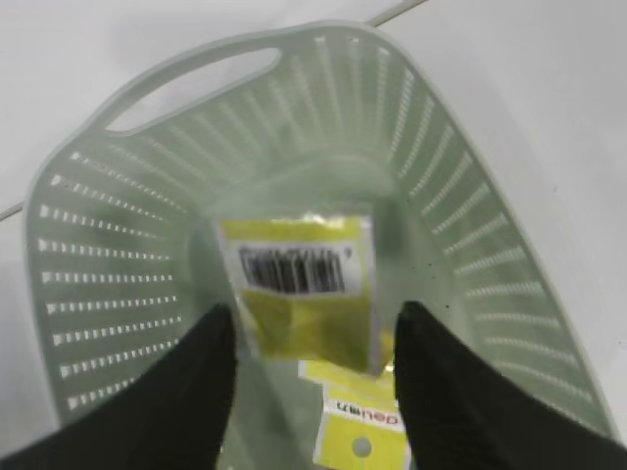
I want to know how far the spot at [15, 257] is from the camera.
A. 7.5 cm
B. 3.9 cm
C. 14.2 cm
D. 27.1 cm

D.

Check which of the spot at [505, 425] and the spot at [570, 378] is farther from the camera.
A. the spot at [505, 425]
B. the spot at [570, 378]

B.

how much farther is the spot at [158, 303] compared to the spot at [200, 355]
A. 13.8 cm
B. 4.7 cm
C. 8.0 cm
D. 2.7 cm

A.

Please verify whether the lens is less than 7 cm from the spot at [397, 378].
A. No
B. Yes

A.

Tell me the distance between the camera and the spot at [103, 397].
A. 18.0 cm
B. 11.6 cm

A.

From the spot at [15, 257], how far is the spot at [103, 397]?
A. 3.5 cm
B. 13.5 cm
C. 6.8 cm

B.

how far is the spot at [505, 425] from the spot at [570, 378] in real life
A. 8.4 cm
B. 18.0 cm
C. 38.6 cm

B.

